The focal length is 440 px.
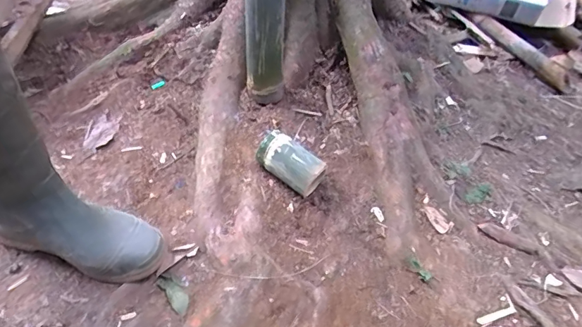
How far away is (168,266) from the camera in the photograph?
0.61 meters

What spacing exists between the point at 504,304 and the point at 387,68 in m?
0.45

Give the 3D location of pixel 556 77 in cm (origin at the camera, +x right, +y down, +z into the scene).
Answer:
(72.5, -23.3, 120.2)

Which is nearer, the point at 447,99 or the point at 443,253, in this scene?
the point at 443,253

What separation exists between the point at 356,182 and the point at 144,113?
0.42 meters

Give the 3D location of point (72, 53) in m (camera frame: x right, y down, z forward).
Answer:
(-0.478, -0.241, 0.962)

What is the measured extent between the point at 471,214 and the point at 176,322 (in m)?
0.47

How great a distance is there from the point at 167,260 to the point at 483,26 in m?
1.17

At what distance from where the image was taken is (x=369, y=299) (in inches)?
23.31

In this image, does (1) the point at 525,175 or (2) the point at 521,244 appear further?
(1) the point at 525,175

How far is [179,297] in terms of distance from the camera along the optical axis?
571mm

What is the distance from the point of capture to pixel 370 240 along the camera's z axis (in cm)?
64.7

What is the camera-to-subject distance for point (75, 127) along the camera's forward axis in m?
0.80

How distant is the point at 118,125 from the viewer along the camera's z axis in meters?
0.81

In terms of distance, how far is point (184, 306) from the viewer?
22.05 inches

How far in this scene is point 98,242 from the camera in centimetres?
56.3

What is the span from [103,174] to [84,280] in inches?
7.65

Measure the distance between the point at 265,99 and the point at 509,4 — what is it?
0.89 meters

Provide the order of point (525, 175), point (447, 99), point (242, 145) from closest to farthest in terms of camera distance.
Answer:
point (242, 145)
point (525, 175)
point (447, 99)

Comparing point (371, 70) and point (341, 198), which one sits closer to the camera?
point (341, 198)

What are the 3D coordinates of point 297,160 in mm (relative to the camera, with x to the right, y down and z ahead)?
(10, -5, 661)

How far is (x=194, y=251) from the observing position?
24.36 inches

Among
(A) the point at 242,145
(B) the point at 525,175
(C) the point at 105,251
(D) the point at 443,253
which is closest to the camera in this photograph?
(C) the point at 105,251
